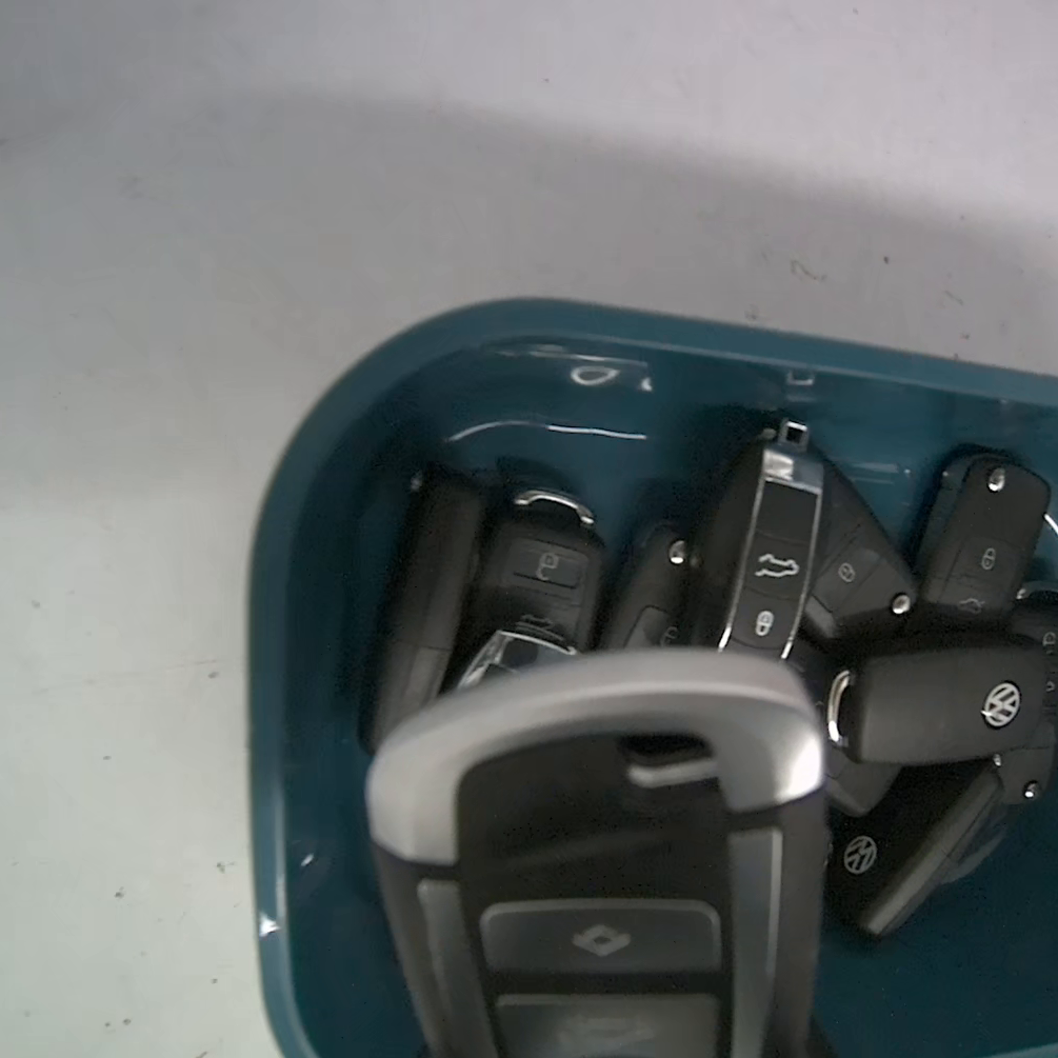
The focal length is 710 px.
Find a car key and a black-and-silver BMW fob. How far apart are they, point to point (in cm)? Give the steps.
Car key: at (633, 969), depth ≈ 6.3 cm
Black-and-silver BMW fob: at (759, 535), depth ≈ 16.2 cm
Difference across the image ≈ 5.8 cm
Depth difference = 16.2 - 6.3 = 9.9 cm
Total distance = √(difference across the image² + depth difference²) = √(5.8² + 9.9²) = 11.5 cm
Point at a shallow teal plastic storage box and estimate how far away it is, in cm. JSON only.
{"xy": [612, 403], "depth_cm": 17.3}
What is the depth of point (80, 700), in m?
0.17
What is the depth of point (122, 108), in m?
0.14
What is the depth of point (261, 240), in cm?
15.3
